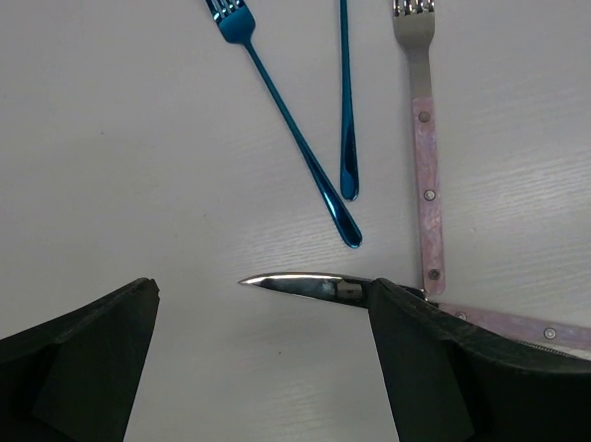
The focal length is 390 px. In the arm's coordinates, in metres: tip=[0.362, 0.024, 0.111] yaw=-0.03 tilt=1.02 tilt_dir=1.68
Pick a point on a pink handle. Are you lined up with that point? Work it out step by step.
Pink handle: at (430, 229)
Spot straight below the gripper: (300, 286)
Gap right in the picture ~ 0.077 m
Gap up in the picture ~ 0.032 m
Picture right, in the arm's axes = (cos(yaw), sin(yaw)) = (cos(-0.03), sin(-0.03)) = (1.000, -0.030)
Picture up, in the arm's axes = (-sin(yaw), cos(yaw)) = (0.030, 1.000)
Move = gap right * picture right + gap up * picture up = 0.077 * (1.000, -0.030) + 0.032 * (0.030, 1.000) = (0.078, 0.030) m
Target = tip + move = (0.362, 0.024) + (0.078, 0.030) = (0.440, 0.054) m
Distance to move = sqrt(0.078**2 + 0.030**2) = 0.084 m
Lined up (within 0.02 m)? 0.084 >= 0.02, so no
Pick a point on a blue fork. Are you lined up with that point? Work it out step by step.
Blue fork: at (234, 16)
Spot straight below the gripper: (300, 286)
Gap right in the picture ~ -0.039 m
Gap up in the picture ~ 0.179 m
Picture right, in the arm's axes = (cos(yaw), sin(yaw)) = (cos(-0.03), sin(-0.03)) = (1.000, -0.030)
Picture up, in the arm's axes = (-sin(yaw), cos(yaw)) = (0.030, 1.000)
Move = gap right * picture right + gap up * picture up = -0.039 * (1.000, -0.030) + 0.179 * (0.030, 1.000) = (-0.034, 0.180) m
Target = tip + move = (0.362, 0.024) + (-0.034, 0.180) = (0.328, 0.204) m
Distance to move = sqrt((-0.034)**2 + 0.180**2) = 0.183 m
Lined up (within 0.02 m)? 0.183 >= 0.02, so no
